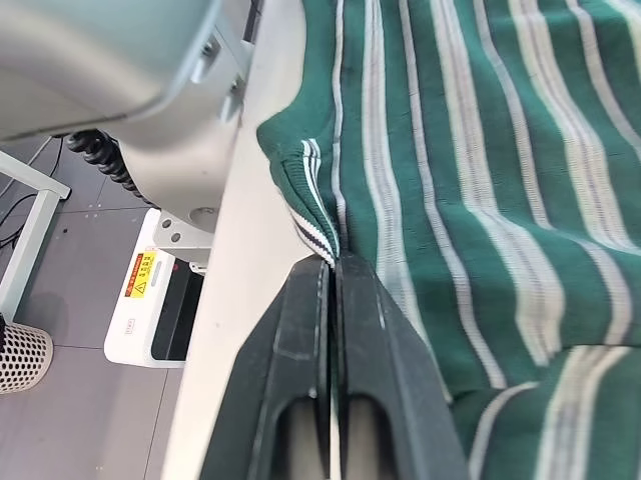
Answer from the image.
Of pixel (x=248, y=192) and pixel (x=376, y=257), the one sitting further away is pixel (x=248, y=192).
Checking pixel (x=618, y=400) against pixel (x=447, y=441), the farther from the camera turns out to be pixel (x=618, y=400).
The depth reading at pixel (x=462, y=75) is 0.14 meters.
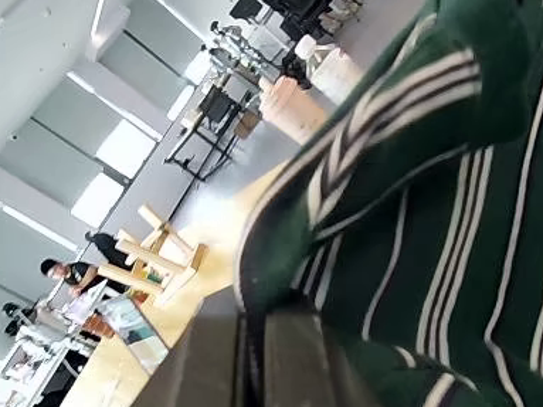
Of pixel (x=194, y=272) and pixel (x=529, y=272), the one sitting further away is pixel (x=194, y=272).
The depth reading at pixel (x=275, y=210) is 0.08 meters.
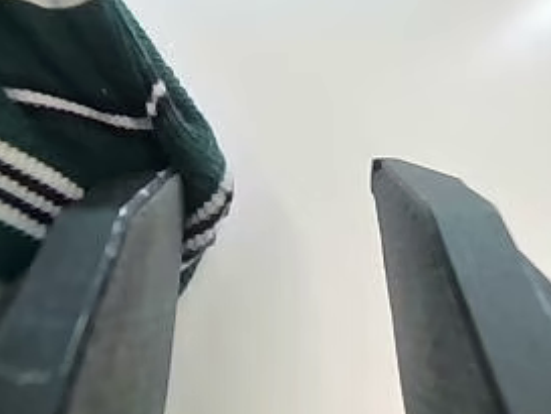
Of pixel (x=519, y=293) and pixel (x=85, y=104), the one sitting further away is pixel (x=85, y=104).
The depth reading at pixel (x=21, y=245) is 0.09 meters.
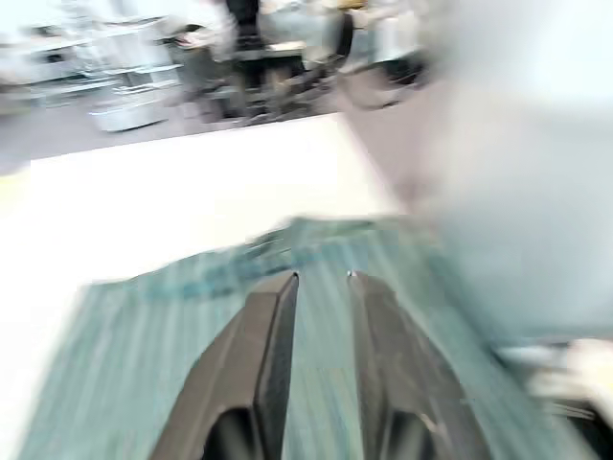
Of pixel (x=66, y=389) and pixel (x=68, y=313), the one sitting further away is pixel (x=68, y=313).
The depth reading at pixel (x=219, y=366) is 0.06 meters.
